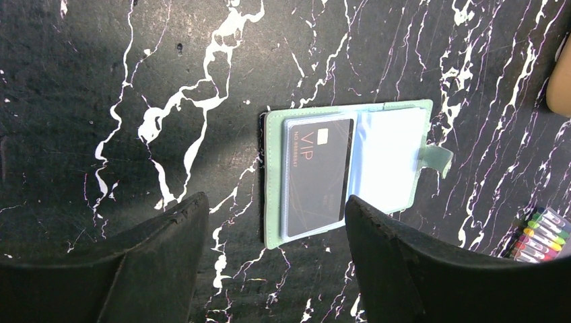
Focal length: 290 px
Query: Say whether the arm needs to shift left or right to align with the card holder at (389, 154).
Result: right
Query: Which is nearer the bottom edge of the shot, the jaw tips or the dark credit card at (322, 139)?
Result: The jaw tips
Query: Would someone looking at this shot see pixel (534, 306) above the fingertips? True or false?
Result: False
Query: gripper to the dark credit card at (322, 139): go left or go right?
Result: right
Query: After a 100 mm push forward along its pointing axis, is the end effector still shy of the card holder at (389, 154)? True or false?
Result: False
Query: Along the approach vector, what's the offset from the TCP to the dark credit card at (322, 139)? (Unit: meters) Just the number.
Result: 0.062
